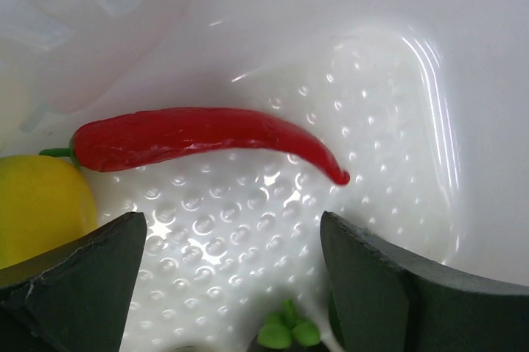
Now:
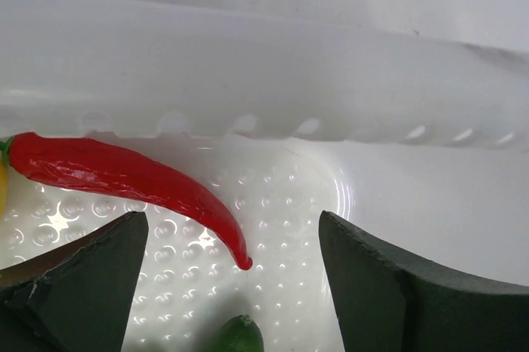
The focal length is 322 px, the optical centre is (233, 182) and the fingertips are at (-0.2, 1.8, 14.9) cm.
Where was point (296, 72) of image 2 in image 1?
out of view
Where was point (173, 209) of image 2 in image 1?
[246, 146]
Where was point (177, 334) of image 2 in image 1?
[300, 273]
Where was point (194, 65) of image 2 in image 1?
out of view
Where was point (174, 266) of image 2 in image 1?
[271, 208]
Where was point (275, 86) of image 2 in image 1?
out of view
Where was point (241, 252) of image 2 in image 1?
[333, 167]
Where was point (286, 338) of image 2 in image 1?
[417, 240]
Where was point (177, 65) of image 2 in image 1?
out of view
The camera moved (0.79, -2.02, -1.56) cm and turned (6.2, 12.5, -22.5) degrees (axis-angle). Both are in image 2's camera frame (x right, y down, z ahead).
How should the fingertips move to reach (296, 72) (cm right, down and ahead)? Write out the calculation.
Match in image 1: out of view, so can't triangulate
Depth by eye ≈ 18.8 cm
Right of the camera = (x − centre x) × depth / focal length = (296 − 233) × 18.8 / 322 = 3.7 cm
Down from the camera = (y − centre y) × depth / focal length = (72 − 182) × 18.8 / 322 = -6.4 cm
From the fingertips = (right, down, depth) − fingertips = (3.7, -6.4, 18.8) − (-0.2, 1.8, 14.9) = (3.9, -8.2, 3.9) cm
Would the fingertips close on that exact spot? no
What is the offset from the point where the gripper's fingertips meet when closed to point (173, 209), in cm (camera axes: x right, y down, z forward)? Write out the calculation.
Match in image 1: (246, 146)
Lens distortion: small
Without the rotation = (246, 146) rotated by (-6.2, -12.5, 22.5) degrees = (183, 174)
Shift in y = 174 − 209 = -35 px
Pixels from centre = 174 − 182 = -8 px
Depth = (focal length × move down − pixels from centre × move ahead) / shift = (322 × (-2.02) − (-8) × (-1.56)) / (-35) = (-650.44 − 12.48) / (-35) = -662.92 / (-35) = 18.9 cm
Right of the camera = (x − centre x) × depth / focal length = (173 − 233) × 18.9 / 322 = -3.5 cm
Down from the camera = (y − centre y) × depth / focal length = (209 − 182) × 18.9 / 322 = 1.6 cm
From the fingertips = (right, down, depth) − fingertips = (-3.5, 1.6, 18.9) − (-0.2, 1.8, 14.9) = (-3.3, -0.2, 4.0) cm
Would the fingertips close on that exact spot? no
